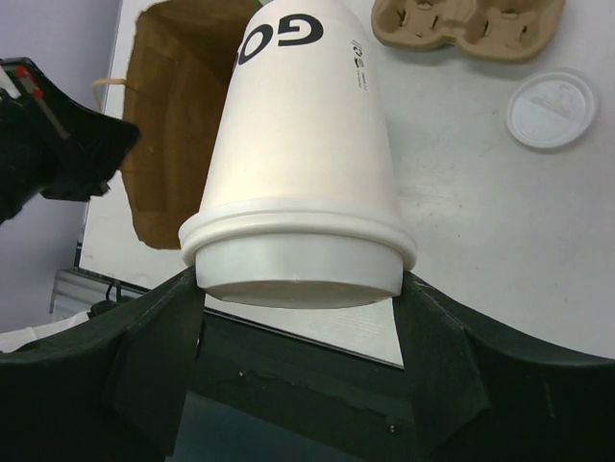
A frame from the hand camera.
camera-to-loose lid at pixel column 553, row 108 distance: 44 cm
camera-to-white lid at pixel column 299, row 273 distance: 10 cm
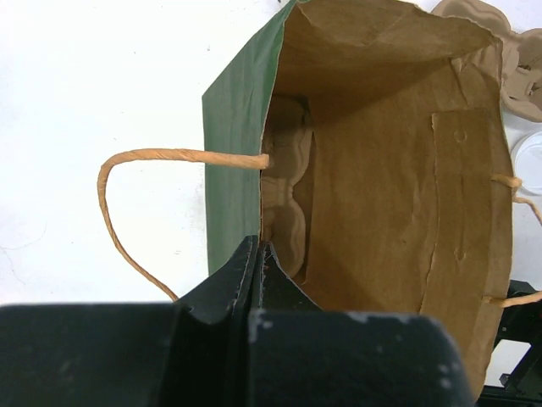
camera-to-paper bag at pixel column 381, row 194 distance: 27 cm
camera-to-spot at pixel column 501, row 269 distance: 19 cm
